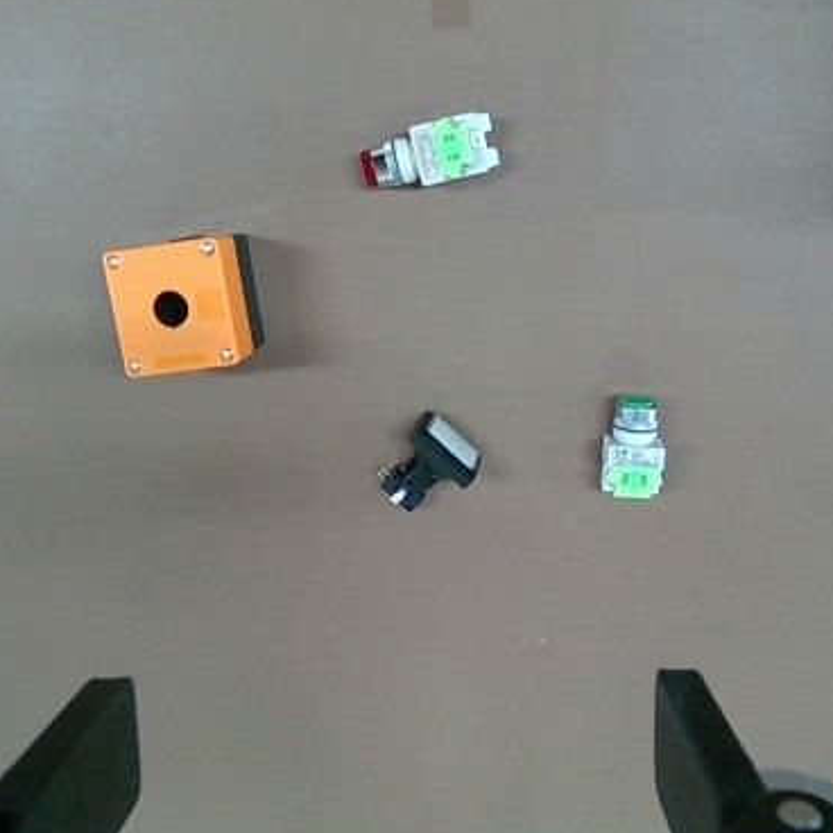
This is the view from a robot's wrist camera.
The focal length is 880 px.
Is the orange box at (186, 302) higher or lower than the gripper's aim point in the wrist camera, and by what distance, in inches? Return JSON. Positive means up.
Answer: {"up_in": 2.5}
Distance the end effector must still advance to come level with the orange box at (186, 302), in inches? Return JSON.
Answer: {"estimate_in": 14.4}
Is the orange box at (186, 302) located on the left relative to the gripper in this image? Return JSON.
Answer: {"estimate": true}
